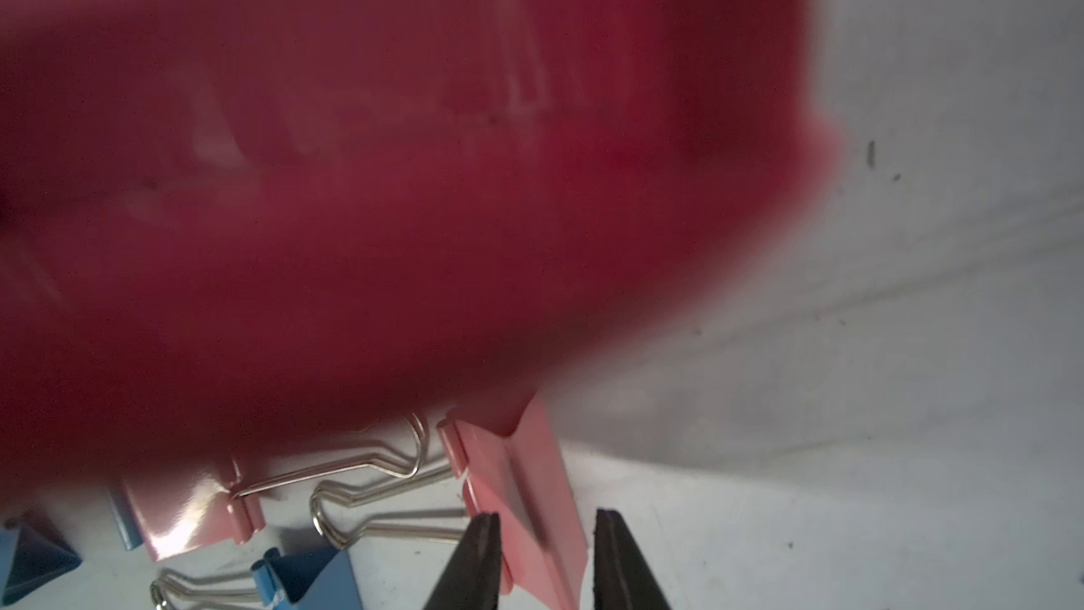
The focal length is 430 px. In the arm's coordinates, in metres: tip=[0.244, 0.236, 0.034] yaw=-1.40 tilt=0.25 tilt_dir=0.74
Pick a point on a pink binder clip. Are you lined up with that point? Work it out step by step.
Pink binder clip: pixel (520, 478)
Going straight down, the gripper lands at: (559, 491)
Error right in the picture ≈ -0.009 m
Error up in the picture ≈ 0.006 m
Picture right, in the arm's axes = (cos(yaw), sin(yaw)) = (cos(-1.40), sin(-1.40)) = (0.170, -0.985)
Picture up, in the arm's axes = (-sin(yaw), cos(yaw)) = (0.985, 0.170)
Move = error right × picture right + error up × picture up = -0.009 × (0.170, -0.985) + 0.006 × (0.985, 0.170) = (0.004, 0.010) m
New position = tip + move = (0.244, 0.236) + (0.004, 0.010) = (0.248, 0.246) m
Length of the move = √(0.004² + 0.010²) = 0.011 m
Lined up (within 0.02 m)? 0.011 < 0.02, so yes
